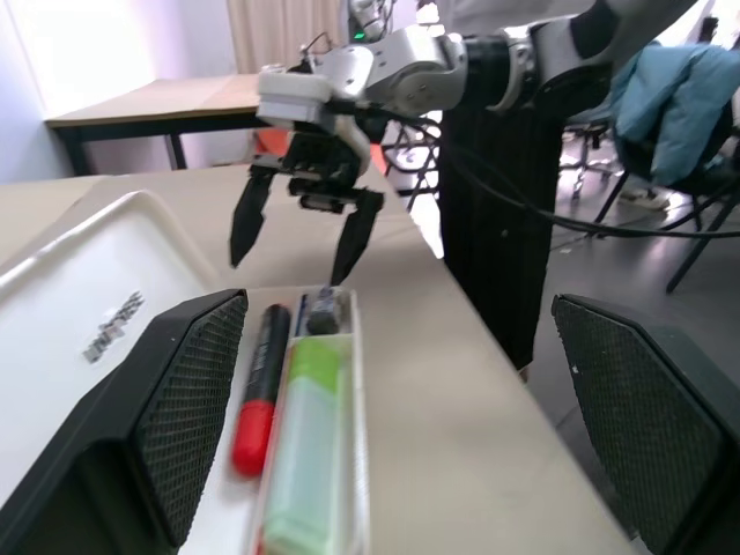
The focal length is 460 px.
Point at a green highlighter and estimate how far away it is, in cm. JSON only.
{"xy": [296, 528], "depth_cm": 16.7}
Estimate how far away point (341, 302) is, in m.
0.309
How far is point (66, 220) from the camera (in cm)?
51.7
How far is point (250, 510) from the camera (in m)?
0.178
